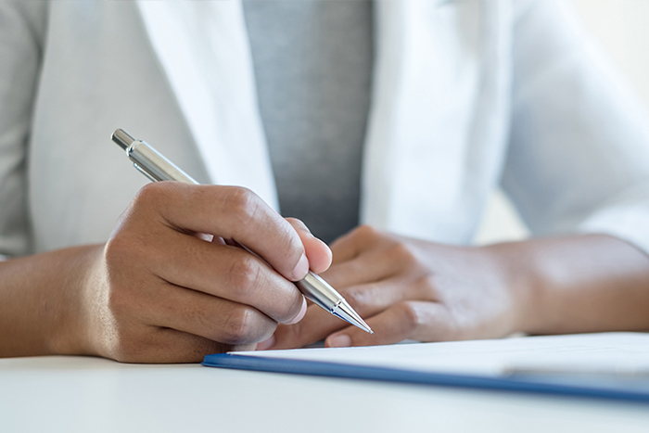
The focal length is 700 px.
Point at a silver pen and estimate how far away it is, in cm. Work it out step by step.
Location: (175, 173)
Opposite edges: (114, 133), (372, 333)
Apparent size = √((372 − 114)² + (333 − 133)²) = 326 px
Actual size ≈ 13.2 cm
Distance from the camera = focal length × actual size / apparent size = 700 × 13.2 / 326 = 28.3 cm
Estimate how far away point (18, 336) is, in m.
0.31
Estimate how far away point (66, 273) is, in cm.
30.8
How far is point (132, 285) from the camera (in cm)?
26.7
